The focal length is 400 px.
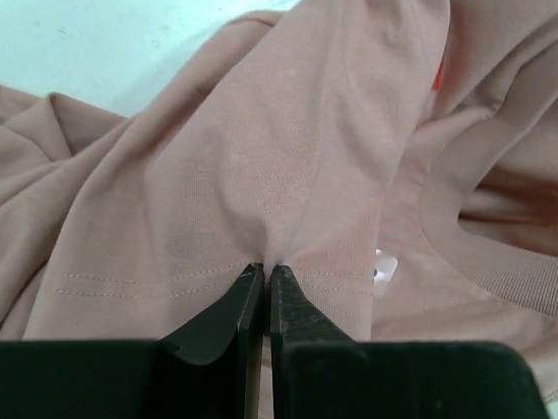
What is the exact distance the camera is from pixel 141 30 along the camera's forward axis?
20.2 cm

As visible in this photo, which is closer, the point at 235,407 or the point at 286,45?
the point at 235,407

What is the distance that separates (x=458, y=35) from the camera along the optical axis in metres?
0.168

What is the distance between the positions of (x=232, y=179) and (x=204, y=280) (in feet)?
0.126

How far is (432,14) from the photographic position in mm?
164

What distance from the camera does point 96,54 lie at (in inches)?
7.95

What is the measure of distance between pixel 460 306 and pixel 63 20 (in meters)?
0.238

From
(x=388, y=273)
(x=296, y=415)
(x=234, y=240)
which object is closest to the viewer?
(x=296, y=415)

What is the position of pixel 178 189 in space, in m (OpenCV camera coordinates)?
(-0.036, -0.007, 0.145)

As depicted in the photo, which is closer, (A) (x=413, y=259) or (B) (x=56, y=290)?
(B) (x=56, y=290)

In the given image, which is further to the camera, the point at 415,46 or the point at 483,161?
the point at 483,161

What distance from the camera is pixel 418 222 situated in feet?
0.612

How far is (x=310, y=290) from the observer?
153 millimetres

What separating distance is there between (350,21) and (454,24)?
0.047 m

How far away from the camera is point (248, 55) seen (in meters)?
0.152

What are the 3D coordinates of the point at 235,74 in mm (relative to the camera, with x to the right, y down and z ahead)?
(-16, -49, 149)

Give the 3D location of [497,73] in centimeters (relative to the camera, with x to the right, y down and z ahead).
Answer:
(9.3, -5.8, 17.0)

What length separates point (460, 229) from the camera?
7.55 inches

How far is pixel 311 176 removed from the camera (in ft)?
0.474

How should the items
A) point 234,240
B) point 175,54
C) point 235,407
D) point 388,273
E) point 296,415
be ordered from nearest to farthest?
point 296,415
point 235,407
point 234,240
point 388,273
point 175,54

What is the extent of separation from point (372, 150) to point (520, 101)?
78 mm

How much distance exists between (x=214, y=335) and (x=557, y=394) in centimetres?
18.6

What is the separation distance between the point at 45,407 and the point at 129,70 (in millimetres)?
201
